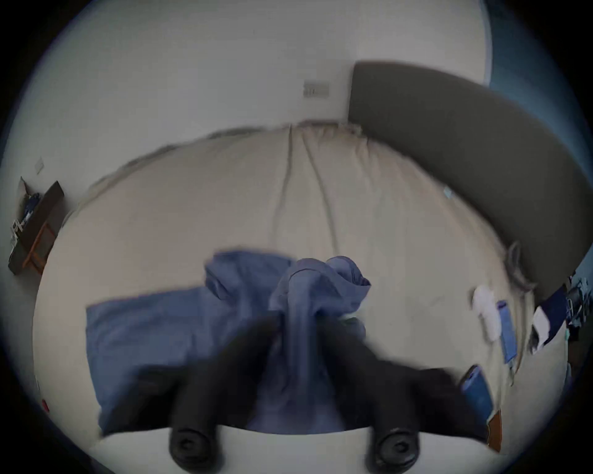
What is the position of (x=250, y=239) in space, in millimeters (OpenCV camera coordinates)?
(-91, 4, 336)

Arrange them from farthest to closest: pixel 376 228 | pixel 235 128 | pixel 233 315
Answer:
1. pixel 235 128
2. pixel 376 228
3. pixel 233 315

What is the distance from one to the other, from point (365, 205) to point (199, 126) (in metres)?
0.991

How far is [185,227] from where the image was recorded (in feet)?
1.168

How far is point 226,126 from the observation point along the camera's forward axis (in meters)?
0.845

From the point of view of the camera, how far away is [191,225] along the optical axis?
14.26 inches

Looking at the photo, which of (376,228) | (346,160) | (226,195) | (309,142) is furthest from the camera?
(309,142)

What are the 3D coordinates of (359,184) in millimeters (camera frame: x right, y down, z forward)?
(186, -159, 488)

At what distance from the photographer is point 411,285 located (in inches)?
10.69

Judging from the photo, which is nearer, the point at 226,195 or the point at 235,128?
the point at 226,195

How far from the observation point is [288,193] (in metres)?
0.443

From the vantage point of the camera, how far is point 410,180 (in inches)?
21.34

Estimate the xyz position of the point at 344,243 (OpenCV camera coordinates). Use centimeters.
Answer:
(9.4, 1.1, 33.6)

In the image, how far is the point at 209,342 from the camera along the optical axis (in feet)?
0.618

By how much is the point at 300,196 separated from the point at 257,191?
11.7cm

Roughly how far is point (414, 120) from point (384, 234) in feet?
2.213

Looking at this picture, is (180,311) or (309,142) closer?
(180,311)

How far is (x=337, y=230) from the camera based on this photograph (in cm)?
35.8

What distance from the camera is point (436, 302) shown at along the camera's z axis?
0.244 meters

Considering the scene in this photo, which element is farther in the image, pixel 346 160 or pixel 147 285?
pixel 346 160

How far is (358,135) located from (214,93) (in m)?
0.860

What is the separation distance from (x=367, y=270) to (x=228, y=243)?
0.268m

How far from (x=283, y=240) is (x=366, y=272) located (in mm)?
165
